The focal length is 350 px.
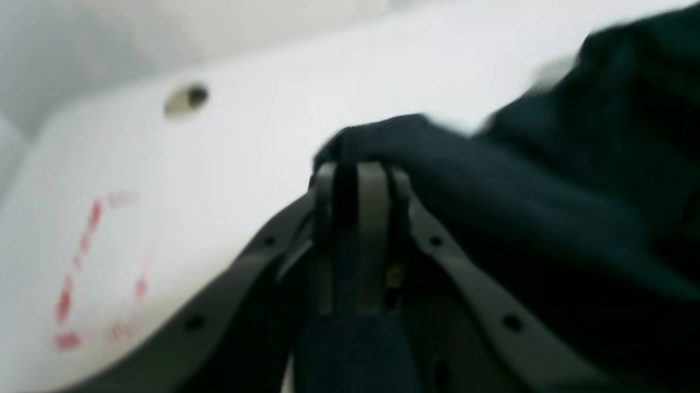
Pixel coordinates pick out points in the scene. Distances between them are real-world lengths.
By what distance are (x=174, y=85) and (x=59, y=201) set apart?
8.42 inches

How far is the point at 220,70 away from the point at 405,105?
0.970ft

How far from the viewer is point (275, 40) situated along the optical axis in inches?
21.55

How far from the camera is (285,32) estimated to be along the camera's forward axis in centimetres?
54.0

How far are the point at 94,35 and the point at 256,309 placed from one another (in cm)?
63.2

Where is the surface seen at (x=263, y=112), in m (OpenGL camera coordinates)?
(-0.102, 0.100, -0.423)

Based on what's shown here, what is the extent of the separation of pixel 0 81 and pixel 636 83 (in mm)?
856

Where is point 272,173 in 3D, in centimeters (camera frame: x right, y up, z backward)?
(-7.7, 2.3, -35.7)

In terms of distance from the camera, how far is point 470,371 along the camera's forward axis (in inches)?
2.44

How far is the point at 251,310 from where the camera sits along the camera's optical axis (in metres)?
0.066

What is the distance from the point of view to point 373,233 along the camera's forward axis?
0.317 ft

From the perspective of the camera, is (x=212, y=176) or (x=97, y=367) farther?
(x=212, y=176)

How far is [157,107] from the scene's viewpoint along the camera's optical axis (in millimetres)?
495

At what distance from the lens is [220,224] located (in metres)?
0.333

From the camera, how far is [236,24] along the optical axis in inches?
20.83

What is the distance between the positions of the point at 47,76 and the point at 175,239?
0.463m

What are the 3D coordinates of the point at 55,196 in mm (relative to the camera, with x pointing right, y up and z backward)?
(-351, 0, -424)

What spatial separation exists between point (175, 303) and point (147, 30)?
0.432m

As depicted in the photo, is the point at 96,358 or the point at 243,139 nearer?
the point at 96,358

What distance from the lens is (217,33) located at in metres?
0.537

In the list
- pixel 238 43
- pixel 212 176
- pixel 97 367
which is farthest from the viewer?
pixel 238 43

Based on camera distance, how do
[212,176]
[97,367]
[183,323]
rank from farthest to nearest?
[212,176] > [97,367] > [183,323]
